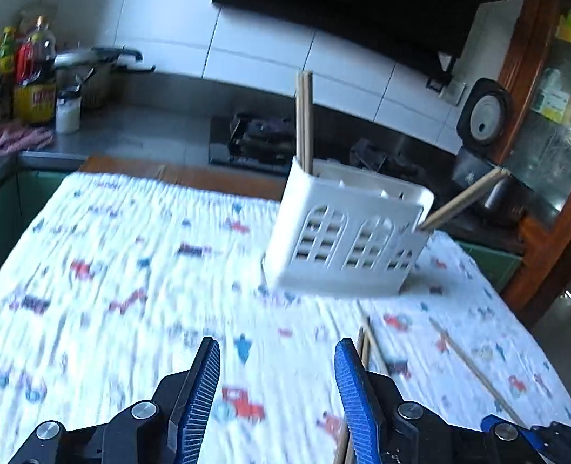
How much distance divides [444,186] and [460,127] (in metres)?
0.248

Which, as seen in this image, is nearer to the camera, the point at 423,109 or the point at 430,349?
the point at 430,349

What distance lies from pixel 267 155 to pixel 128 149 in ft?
1.176

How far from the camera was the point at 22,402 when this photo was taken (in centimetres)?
17.2

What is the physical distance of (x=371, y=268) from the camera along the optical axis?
0.396 metres

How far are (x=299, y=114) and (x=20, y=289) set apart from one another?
12.94 inches

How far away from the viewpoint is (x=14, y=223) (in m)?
0.570

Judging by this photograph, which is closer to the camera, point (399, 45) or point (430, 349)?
point (430, 349)

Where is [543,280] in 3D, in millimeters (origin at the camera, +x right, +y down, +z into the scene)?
(951, 150, 944)

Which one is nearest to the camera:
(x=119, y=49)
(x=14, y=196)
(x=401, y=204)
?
(x=401, y=204)

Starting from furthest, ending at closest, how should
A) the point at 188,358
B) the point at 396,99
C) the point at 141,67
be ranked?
the point at 396,99 > the point at 141,67 > the point at 188,358

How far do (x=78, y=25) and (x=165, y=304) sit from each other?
1.097 m

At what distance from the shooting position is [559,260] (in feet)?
2.966

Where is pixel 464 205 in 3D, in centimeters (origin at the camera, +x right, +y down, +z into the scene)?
(20.1, -3.3, 33.6)

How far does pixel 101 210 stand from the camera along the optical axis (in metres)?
0.421

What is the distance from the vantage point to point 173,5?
0.867m

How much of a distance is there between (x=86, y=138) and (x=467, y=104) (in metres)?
1.251

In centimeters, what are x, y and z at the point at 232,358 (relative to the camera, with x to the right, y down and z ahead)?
(-4.8, 11.4, 28.3)

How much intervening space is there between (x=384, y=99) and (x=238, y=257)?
104.7 cm

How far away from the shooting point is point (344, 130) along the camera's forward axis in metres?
1.210

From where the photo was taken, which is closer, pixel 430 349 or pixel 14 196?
pixel 430 349

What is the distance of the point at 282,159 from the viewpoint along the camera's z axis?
34.37 inches

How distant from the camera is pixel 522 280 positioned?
1.026 metres
